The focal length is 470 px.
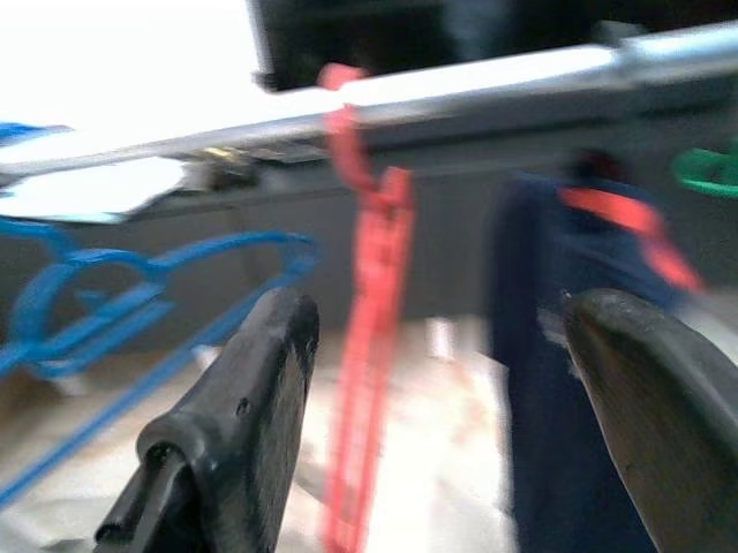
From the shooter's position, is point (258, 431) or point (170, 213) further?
point (170, 213)

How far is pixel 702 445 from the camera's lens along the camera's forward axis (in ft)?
0.206

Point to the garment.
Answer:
(542, 386)

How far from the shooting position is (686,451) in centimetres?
6.5

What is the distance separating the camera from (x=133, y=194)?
2.725 feet

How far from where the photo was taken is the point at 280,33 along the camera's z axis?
35.91 inches

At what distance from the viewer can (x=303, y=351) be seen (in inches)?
3.41

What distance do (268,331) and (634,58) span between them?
20.4cm

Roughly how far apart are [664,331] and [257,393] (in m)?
0.064

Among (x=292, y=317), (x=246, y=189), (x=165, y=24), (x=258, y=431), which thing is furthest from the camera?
(x=165, y=24)

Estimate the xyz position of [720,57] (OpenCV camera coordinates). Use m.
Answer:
(0.153, -0.093, 0.205)

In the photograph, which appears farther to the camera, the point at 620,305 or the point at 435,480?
the point at 435,480

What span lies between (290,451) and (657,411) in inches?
2.28

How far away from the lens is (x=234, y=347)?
0.241ft

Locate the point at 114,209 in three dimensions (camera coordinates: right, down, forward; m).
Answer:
(-0.444, -0.108, 0.817)

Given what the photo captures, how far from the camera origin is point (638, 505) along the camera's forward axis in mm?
80

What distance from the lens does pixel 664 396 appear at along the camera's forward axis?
0.229 ft

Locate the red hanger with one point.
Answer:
(370,334)

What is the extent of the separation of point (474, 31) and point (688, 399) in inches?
39.23
